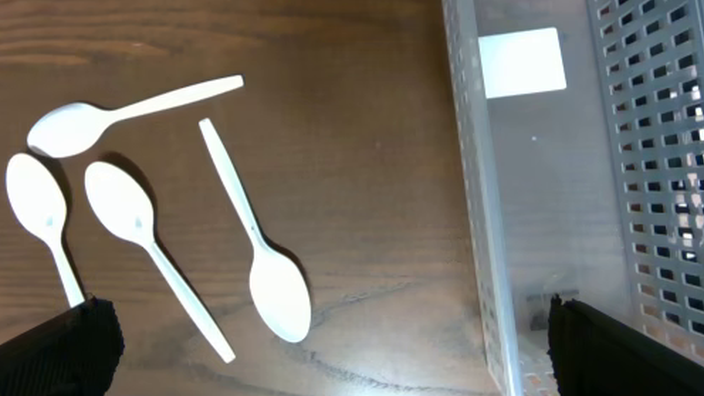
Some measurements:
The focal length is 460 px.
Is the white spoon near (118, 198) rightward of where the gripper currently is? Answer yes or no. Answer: No
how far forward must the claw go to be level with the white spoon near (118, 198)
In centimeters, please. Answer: 21.1 cm
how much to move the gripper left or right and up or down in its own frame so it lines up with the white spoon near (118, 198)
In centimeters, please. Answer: 14.9 cm left, 9.4 cm down
